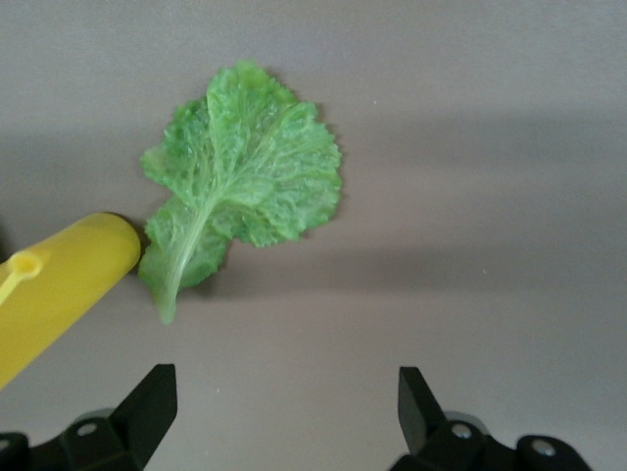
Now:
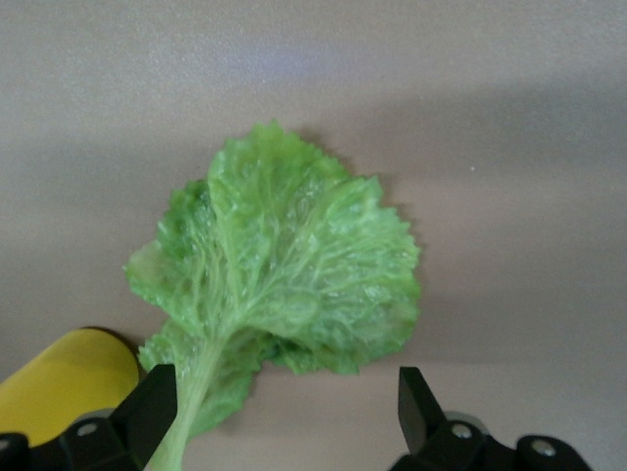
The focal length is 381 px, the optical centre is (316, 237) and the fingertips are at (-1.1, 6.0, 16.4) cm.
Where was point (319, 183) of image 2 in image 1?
[277, 106]
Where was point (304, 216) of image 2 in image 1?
[266, 129]
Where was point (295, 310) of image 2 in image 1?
[258, 187]
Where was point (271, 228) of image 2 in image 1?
[245, 133]
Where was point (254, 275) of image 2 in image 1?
[232, 163]
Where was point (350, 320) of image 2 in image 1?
[294, 200]
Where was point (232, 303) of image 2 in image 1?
[216, 184]
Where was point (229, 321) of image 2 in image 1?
[214, 195]
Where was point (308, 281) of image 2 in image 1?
[267, 171]
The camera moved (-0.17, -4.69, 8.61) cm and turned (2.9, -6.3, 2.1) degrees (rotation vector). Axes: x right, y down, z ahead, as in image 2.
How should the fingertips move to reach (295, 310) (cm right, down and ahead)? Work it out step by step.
Match in image 1: (258, 187)
Lens distortion: small
With the camera's turn undone = (258, 187) rotated by (-2.9, 6.3, -2.1) degrees = (299, 208)
Parallax in y = 208 − 310 = -102 px
Pixels from centre = 208 − 237 = -29 px
Depth = (focal length × move down − pixels from centre × move ahead) ÷ parallax = (381 × (-4.69) − (-29) × 8.61) ÷ (-102) = (-1786.89 − (-249.69)) ÷ (-102) = -1537.2 ÷ (-102) = 15.1 cm
Right of the camera = (x − centre x) × depth ÷ focal length = (295 − 316) × 15.1 ÷ 381 = -0.8 cm
Down from the camera = (y − centre y) × depth ÷ focal length = (310 − 237) × 15.1 ÷ 381 = 2.9 cm
From the fingertips = (right, down, depth) − fingertips = (-0.8, 2.9, 15.1) − (-1.1, 6.0, 16.4) = (0.3, -3.1, -1.3) cm
Between the fingers? no
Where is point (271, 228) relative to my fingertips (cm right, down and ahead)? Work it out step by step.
Match in image 1: (245, 133)
Lens distortion: small
With the camera's turn undone = (245, 133) rotated by (-2.9, 6.3, -2.1) degrees = (285, 157)
Parallax in y = 157 − 228 = -71 px
Pixels from centre = 157 − 237 = -80 px
Depth = (focal length × move down − pixels from centre × move ahead) ÷ parallax = (381 × (-4.69) − (-80) × 8.61) ÷ (-71) = (-1786.89 − (-688.8)) ÷ (-71) = -1098.09 ÷ (-71) = 15.5 cm
Right of the camera = (x − centre x) × depth ÷ focal length = (271 − 316) × 15.5 ÷ 381 = -1.8 cm
Down from the camera = (y − centre y) × depth ÷ focal length = (228 − 237) × 15.5 ÷ 381 = -0.4 cm
From the fingertips = (right, down, depth) − fingertips = (-1.8, -0.4, 15.5) − (-1.1, 6.0, 16.4) = (-0.7, -6.4, -0.9) cm
Between the fingers? no
